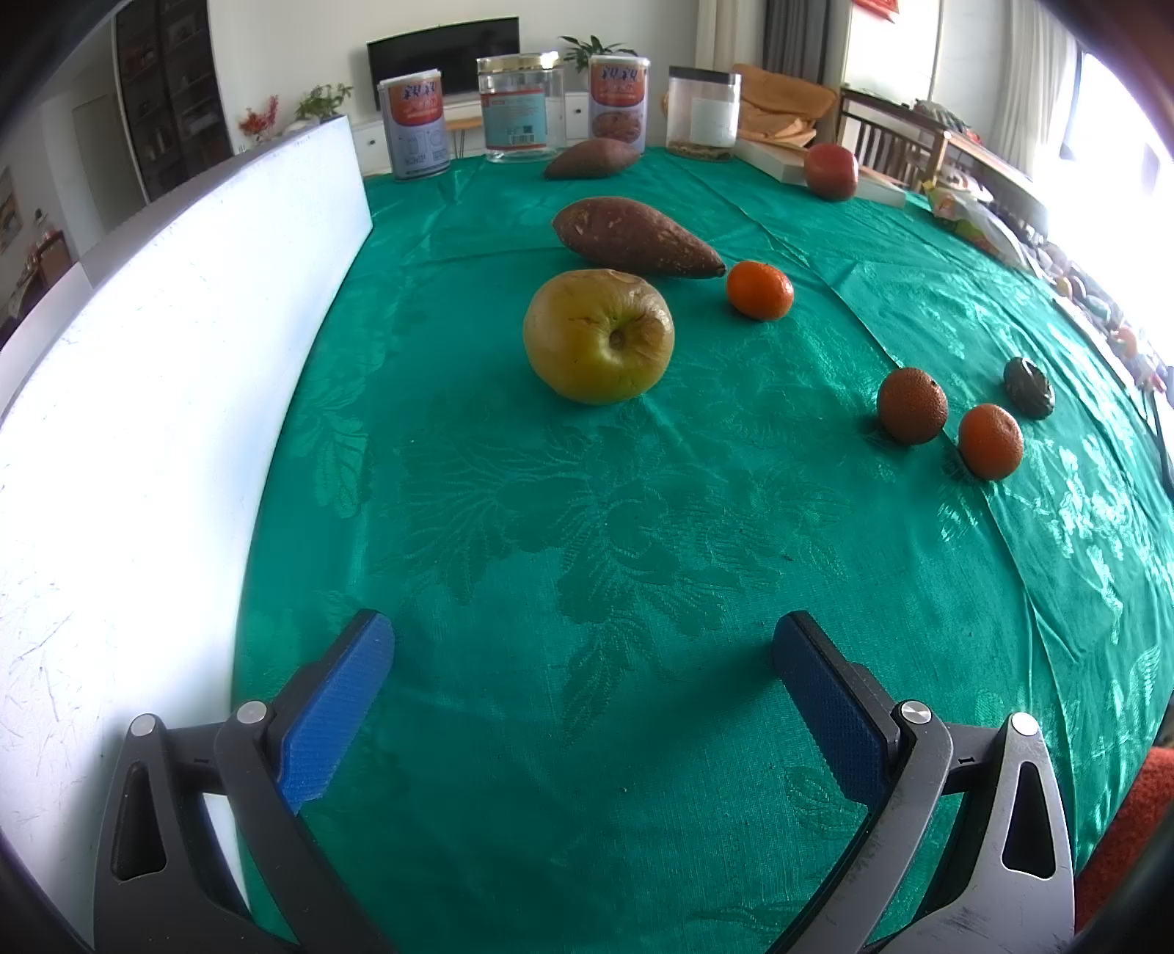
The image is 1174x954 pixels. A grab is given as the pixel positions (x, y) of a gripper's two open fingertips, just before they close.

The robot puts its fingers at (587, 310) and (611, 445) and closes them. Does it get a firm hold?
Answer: Yes

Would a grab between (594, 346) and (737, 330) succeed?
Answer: No

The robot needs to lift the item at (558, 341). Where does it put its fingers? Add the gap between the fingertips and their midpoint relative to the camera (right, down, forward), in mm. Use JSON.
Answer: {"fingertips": [[508, 360], [681, 379]], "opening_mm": 60, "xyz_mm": [4, -40, 152]}

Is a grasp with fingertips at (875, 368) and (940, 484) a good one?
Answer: Yes

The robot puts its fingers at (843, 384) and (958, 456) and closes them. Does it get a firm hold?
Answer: Yes

